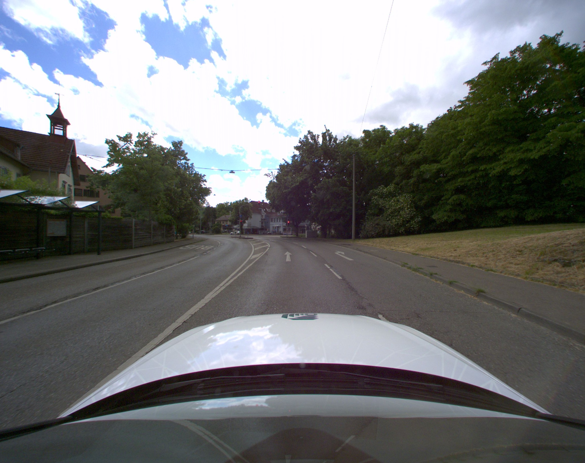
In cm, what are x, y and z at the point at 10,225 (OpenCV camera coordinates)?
(-1188, -21, 908)

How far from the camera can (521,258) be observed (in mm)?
7045

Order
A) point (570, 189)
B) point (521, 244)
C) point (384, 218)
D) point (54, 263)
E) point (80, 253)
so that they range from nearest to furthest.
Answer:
1. point (521, 244)
2. point (54, 263)
3. point (80, 253)
4. point (570, 189)
5. point (384, 218)

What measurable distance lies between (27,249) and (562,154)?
3193 cm

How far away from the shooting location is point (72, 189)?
30.4m

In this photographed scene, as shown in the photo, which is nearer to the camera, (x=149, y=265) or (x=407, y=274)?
(x=407, y=274)

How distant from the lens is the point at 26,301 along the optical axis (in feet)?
15.8

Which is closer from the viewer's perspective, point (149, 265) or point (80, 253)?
point (149, 265)

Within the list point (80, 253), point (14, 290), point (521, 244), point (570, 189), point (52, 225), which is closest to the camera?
point (14, 290)

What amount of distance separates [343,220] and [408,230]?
8.04m

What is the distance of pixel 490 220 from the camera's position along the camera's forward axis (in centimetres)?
1939

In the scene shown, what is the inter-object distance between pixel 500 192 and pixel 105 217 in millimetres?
29267

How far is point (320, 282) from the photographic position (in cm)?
647

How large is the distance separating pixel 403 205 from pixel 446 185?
180 inches

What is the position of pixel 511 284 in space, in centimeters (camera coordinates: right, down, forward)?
(538, 134, 548)

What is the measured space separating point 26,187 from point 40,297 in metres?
7.34

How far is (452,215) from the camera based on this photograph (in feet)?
68.1

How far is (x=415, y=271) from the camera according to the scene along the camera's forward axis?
25.6 ft

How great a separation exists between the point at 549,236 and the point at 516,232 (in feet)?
24.8

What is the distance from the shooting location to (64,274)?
7.47 m

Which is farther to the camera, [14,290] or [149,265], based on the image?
[149,265]

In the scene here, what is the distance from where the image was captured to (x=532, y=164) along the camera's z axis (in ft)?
57.1

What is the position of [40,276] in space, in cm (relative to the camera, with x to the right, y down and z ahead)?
(-828, 148, 709)
